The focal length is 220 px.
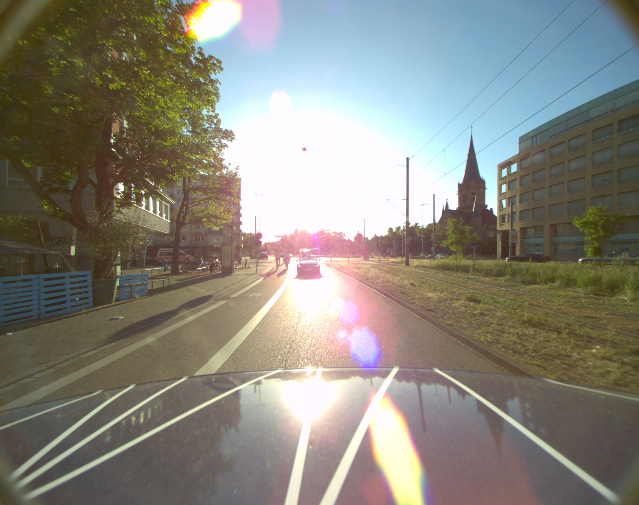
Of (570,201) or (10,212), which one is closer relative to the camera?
(10,212)

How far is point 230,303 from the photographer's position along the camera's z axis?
7.93 metres

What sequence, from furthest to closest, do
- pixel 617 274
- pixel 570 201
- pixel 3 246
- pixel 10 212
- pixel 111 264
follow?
pixel 570 201, pixel 10 212, pixel 617 274, pixel 111 264, pixel 3 246

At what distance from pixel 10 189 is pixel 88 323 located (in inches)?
653

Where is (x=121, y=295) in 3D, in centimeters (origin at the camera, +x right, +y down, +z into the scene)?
(-767, 155, 863)

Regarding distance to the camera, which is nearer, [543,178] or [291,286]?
[291,286]

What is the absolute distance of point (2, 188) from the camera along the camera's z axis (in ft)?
44.3

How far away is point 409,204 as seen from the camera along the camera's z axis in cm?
2359

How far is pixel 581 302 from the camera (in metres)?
6.73

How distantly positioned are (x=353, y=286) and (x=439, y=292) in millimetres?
3746

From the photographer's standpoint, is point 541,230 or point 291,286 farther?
point 541,230

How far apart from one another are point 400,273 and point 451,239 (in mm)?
10205

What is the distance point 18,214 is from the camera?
45.1 feet

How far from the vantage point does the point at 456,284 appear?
10.4 metres

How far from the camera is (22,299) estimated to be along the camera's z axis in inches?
196

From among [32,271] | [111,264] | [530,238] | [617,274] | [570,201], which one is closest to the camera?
[111,264]

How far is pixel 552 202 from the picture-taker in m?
40.3

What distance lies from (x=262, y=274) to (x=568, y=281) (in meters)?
16.4

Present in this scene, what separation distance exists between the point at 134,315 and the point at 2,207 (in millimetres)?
16370

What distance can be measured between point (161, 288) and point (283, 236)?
2074 inches

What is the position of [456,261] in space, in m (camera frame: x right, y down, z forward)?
(10.47, 0.55, 17.30)

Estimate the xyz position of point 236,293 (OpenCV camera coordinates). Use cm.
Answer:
(-381, 172, 1012)

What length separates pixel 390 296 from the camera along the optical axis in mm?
7759
